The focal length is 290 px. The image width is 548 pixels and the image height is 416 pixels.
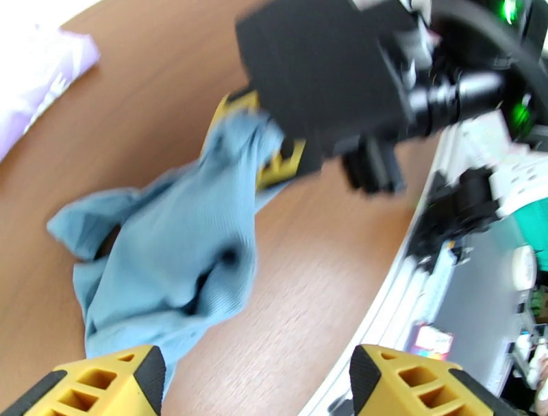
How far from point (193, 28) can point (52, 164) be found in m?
0.30

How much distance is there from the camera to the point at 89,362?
2.68 inches

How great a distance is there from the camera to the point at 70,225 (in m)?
0.27

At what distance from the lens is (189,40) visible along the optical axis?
377 millimetres

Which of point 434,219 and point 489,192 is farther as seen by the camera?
point 434,219

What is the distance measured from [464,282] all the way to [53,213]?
64.2 centimetres

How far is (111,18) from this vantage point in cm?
35.4

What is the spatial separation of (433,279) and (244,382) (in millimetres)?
325

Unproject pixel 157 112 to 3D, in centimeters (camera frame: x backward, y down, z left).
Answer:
(-33.6, -13.2, 13.3)

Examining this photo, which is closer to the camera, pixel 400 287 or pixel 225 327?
pixel 225 327

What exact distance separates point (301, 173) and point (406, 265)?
1.050 ft

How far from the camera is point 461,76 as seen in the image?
0.12 metres

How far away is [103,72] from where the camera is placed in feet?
1.08

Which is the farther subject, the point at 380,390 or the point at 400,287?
the point at 400,287

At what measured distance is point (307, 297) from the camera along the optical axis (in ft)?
1.08

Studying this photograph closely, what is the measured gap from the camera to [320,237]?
35.3 cm

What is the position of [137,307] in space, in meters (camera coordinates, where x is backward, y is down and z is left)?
(-0.238, 0.084, 0.113)

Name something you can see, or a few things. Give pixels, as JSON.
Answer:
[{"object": "slate-blue shirt", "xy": [178, 260]}]
